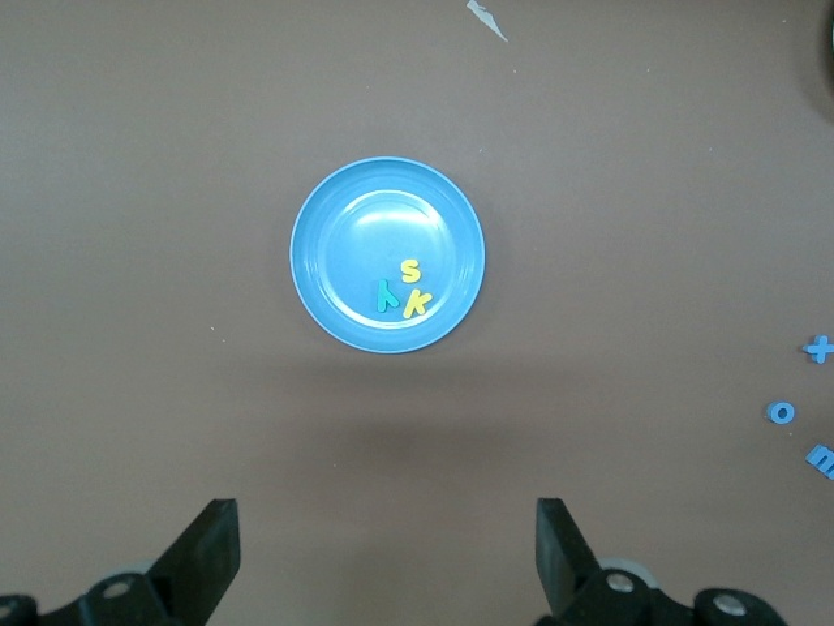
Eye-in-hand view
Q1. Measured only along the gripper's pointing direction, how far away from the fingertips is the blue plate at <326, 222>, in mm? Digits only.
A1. 369

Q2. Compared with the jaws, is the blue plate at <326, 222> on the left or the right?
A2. left

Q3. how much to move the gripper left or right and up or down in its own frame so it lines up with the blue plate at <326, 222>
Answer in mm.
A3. 88 left; 130 up

